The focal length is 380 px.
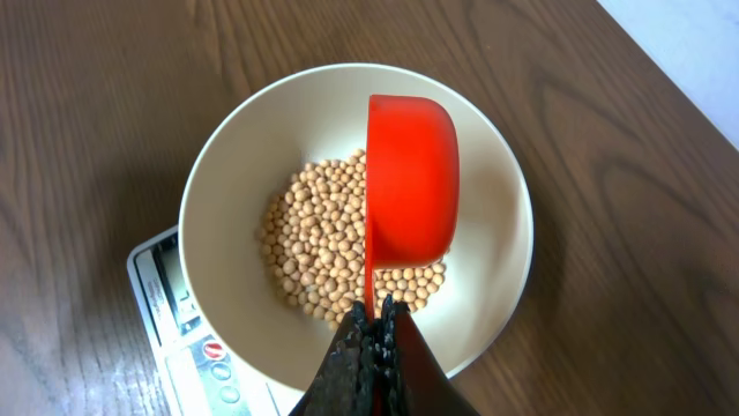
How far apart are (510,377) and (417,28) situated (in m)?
0.30

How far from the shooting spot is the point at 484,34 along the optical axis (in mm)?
342

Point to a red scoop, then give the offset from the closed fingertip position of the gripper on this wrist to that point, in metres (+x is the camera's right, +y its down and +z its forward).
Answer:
(410, 173), offset (0.013, -0.044, 0.012)

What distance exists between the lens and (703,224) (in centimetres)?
28.4

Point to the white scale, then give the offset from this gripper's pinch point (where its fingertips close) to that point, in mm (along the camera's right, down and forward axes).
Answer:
[162, 277], offset (-136, 13, 154)

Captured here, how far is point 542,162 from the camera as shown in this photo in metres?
0.30

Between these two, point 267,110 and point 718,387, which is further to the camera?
point 718,387

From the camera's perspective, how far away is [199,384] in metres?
0.23

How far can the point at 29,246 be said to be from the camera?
10.67 inches

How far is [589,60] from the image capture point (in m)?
0.33

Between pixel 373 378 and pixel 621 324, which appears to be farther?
pixel 621 324

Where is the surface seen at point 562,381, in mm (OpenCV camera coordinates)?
(131, 117, 247)

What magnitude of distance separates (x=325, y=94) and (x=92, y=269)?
21.1 cm

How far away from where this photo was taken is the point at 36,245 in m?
0.27

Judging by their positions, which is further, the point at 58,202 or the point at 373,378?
the point at 58,202

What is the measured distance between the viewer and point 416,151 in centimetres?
10.9

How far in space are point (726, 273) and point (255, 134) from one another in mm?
344

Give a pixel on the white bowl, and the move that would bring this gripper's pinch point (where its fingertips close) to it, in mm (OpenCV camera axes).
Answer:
(218, 198), offset (-78, -39, 104)

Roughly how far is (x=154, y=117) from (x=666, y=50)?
0.44 metres

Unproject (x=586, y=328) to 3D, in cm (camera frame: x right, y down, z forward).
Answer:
(15.3, 8.5, 25.8)
